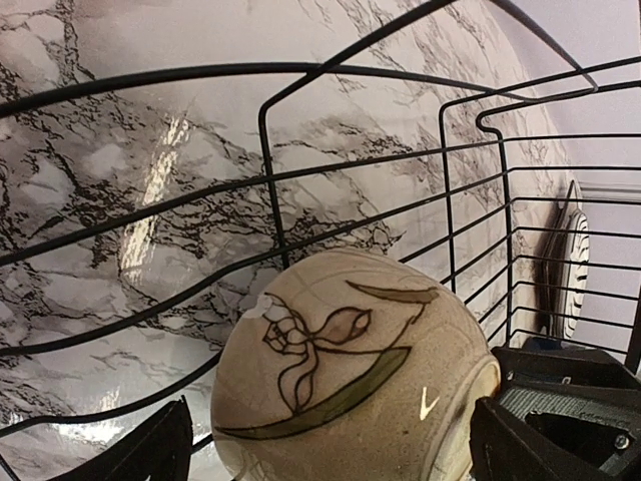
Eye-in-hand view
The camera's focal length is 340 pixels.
which farther the spot at pixel (586, 212) vs the spot at pixel (115, 395): spot at pixel (586, 212)
the spot at pixel (107, 393) depth (inches): 4
the spot at pixel (155, 301) depth estimate (inches): 5
